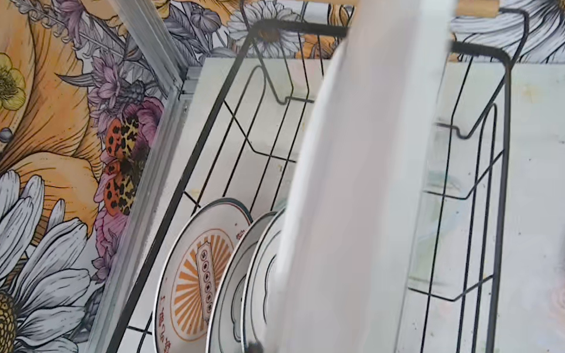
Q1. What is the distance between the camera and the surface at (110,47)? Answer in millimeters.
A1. 569 millimetres

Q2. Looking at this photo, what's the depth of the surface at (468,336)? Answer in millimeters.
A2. 455 millimetres

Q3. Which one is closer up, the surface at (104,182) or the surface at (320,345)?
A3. the surface at (320,345)

